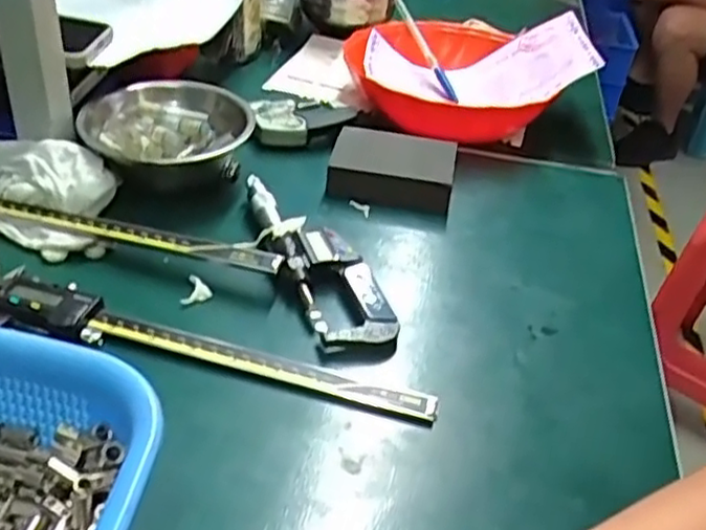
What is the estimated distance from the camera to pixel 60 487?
31.8 cm

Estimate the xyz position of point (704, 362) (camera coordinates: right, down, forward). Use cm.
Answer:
(64.7, 18.0, 134.9)

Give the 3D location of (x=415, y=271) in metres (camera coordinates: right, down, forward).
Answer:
(0.042, 0.005, 0.494)

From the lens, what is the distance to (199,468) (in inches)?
14.30

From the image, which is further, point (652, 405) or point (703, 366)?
point (703, 366)

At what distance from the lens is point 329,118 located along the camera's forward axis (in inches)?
24.47

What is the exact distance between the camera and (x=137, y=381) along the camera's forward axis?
30.5 cm

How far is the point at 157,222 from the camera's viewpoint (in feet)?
1.790

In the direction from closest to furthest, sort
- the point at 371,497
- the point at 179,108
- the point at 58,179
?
the point at 371,497, the point at 58,179, the point at 179,108

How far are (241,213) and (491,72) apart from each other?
12.93 inches

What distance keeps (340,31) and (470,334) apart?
49.9cm

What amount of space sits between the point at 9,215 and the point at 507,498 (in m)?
0.368

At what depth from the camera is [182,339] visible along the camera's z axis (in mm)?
419

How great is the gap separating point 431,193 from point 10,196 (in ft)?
0.988

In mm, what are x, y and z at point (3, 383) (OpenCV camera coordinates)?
(-156, 53, 328)

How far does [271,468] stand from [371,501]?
52 mm

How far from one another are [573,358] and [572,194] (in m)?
0.193

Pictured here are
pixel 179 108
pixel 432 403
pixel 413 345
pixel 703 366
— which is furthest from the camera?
pixel 703 366

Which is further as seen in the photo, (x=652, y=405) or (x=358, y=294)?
(x=358, y=294)

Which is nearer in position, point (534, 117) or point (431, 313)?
point (431, 313)

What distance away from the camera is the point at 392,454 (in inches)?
14.78

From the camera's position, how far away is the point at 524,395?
41.2 centimetres

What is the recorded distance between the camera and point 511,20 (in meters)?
1.147
